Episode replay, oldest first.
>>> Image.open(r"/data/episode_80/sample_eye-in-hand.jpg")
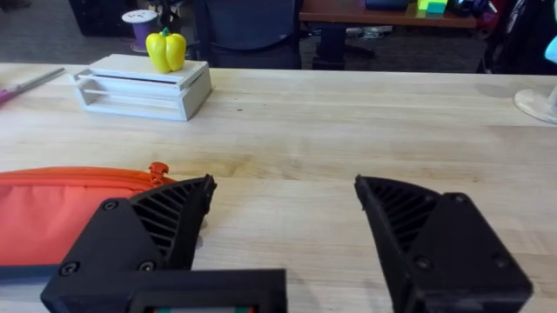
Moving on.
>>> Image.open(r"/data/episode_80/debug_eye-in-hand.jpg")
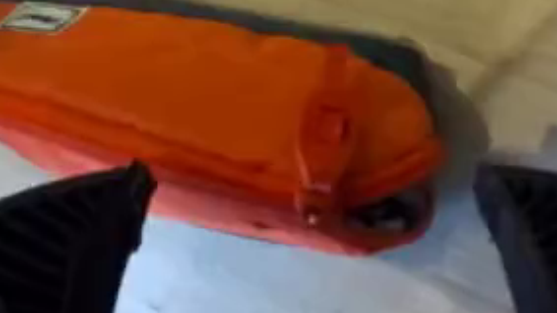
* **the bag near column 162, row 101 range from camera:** 0.239 metres.
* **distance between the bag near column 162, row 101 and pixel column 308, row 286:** 0.119 metres.
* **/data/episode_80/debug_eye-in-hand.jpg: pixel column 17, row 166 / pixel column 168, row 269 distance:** 0.102 metres.
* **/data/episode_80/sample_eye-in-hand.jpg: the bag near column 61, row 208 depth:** 0.272 metres.
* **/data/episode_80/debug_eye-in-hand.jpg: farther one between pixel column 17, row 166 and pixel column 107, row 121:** Pixel column 17, row 166.
